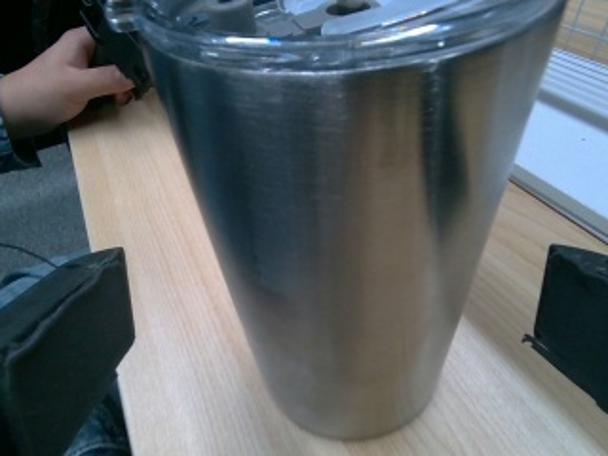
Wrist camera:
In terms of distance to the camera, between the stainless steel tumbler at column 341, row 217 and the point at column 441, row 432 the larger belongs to the point at column 441, row 432.
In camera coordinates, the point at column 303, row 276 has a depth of 105 millimeters.
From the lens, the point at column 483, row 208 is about 103 millimeters away.
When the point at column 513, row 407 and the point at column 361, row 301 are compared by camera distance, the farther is the point at column 513, row 407.
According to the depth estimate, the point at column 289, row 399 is 164 millimeters from the camera.
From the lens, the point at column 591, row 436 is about 167 millimeters away.
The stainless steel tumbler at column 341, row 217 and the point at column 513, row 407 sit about 142 millimeters from each other.
